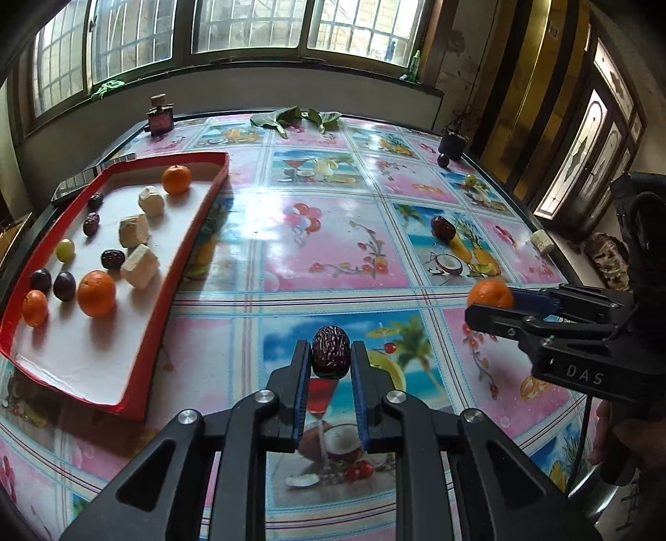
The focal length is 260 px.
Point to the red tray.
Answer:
(137,333)

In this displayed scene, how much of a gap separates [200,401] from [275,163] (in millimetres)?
306

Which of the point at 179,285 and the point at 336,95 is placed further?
the point at 336,95

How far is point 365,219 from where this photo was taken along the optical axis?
0.266m

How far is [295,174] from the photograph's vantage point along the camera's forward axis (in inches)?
12.09

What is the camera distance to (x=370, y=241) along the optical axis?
0.801 feet

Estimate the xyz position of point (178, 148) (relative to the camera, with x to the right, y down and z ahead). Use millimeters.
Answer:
(-261, -230, 343)

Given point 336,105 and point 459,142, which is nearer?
point 459,142

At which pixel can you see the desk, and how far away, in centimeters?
[333, 233], 24.3 centimeters

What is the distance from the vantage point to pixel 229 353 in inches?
6.07

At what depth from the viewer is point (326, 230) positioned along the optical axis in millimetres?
245

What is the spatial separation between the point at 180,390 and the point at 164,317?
0.051 m

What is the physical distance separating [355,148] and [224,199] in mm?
262

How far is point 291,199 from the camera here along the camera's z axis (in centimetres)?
26.9

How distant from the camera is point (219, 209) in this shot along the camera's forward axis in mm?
243

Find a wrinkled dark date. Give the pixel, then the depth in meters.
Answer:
(331, 352), 0.117 meters

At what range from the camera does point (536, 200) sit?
1.819m

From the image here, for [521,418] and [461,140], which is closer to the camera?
[521,418]

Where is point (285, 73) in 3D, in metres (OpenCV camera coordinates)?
(-0.207, -0.964, 0.883)

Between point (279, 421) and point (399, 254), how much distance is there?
20.1 centimetres
